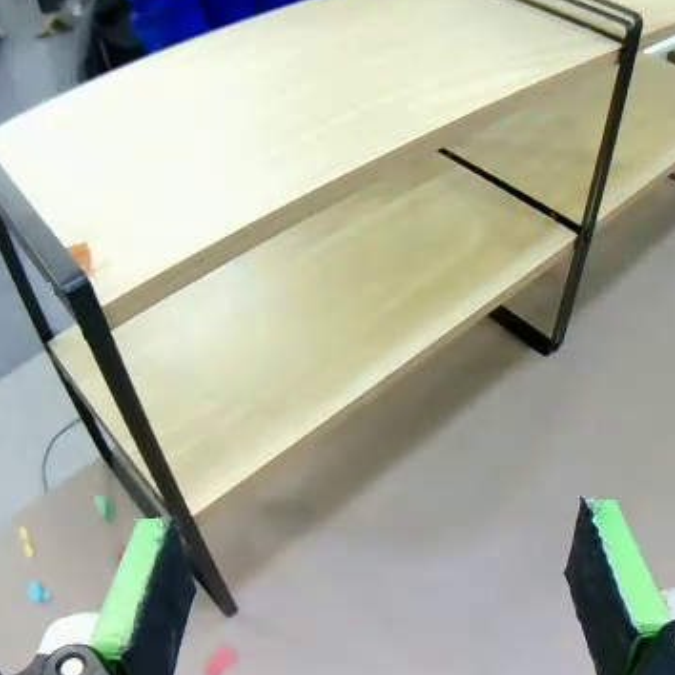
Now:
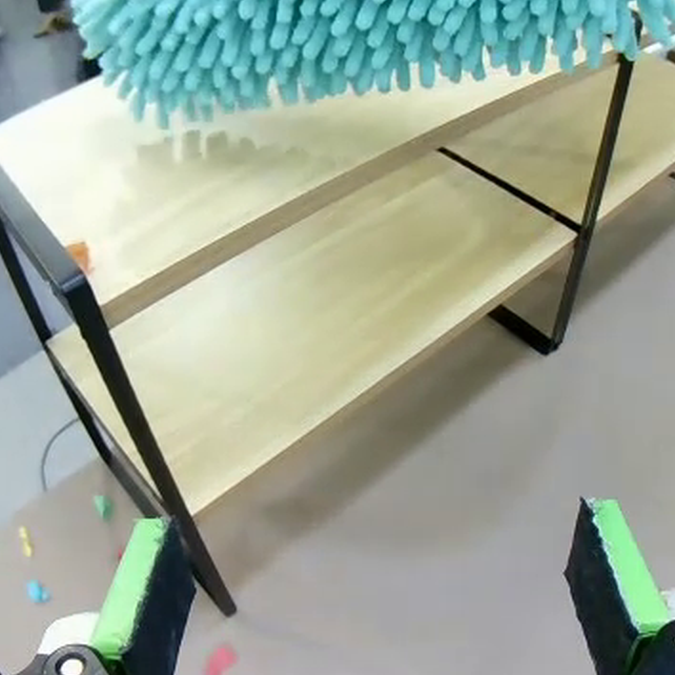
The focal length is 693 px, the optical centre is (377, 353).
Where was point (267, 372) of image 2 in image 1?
[269, 373]
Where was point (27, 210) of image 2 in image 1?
[29, 211]
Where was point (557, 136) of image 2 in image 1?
[558, 137]
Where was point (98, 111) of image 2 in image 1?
[100, 111]
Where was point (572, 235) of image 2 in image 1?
[573, 236]
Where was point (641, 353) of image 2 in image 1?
[641, 354]
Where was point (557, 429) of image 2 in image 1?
[558, 430]
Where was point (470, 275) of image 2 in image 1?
[470, 276]
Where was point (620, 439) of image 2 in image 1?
[620, 439]
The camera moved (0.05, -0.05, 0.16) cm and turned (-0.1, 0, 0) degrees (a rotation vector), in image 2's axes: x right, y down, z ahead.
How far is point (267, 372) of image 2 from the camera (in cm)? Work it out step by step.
Match in image 1: (269, 373)
Lens distortion: small
With the camera's turn undone = (269, 373) rotated by (0.1, 0, 0) degrees = (269, 372)
Shift in x = 269 - 267 = 2 px, too small to triangulate
Estimated depth ~ 47.6 cm
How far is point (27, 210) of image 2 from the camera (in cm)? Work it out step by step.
Match in image 1: (29, 211)
Lens distortion: too large to triangulate
Estimated depth ~ 28.2 cm
